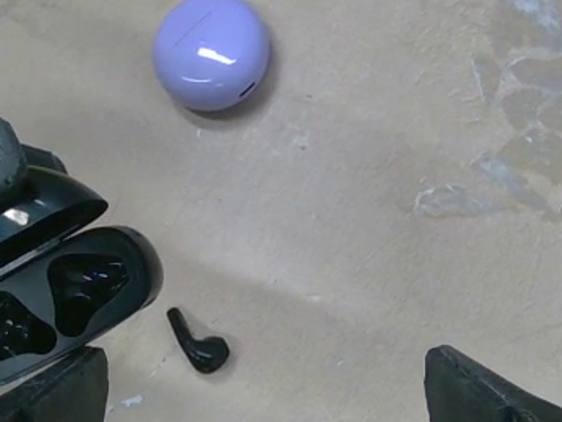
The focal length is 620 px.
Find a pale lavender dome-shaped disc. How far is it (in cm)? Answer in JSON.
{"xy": [213, 41], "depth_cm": 25.1}
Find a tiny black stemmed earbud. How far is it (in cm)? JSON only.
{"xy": [208, 353], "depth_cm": 24.4}
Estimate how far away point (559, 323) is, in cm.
22.9
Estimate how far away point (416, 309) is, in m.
0.24
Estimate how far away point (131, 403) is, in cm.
25.8
